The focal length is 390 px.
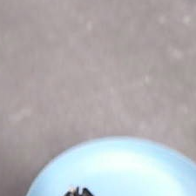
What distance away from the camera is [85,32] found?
0.611 m

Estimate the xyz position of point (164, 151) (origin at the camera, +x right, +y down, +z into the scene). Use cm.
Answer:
(7.1, 5.7, 42.5)

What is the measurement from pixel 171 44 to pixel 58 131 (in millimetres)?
237

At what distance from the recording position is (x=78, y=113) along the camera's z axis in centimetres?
48.9

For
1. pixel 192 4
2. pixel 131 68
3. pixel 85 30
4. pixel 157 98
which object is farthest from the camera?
pixel 192 4

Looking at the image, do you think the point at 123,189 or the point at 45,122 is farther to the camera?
the point at 45,122

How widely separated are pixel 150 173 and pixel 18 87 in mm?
208

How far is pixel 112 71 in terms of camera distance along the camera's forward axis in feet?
1.805

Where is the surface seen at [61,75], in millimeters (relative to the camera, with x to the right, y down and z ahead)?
(-50, -31, 537)

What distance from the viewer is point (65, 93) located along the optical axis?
0.512 m

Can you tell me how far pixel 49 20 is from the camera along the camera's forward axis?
628mm

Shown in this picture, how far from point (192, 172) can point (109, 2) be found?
362mm

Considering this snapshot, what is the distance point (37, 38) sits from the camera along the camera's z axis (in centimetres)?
59.3

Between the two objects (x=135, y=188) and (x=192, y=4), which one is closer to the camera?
(x=135, y=188)

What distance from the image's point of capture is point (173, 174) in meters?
0.416

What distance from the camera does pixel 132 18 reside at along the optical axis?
64.3 centimetres

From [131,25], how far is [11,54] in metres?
0.193

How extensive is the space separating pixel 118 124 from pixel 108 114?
0.021m

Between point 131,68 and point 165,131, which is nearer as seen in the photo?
point 165,131

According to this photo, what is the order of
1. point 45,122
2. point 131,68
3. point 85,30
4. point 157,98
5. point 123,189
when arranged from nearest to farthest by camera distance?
point 123,189
point 45,122
point 157,98
point 131,68
point 85,30

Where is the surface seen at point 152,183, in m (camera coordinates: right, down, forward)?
(0.057, 0.090, 0.415)

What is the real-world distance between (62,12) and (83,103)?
20.6cm

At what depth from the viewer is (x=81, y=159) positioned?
0.419 metres
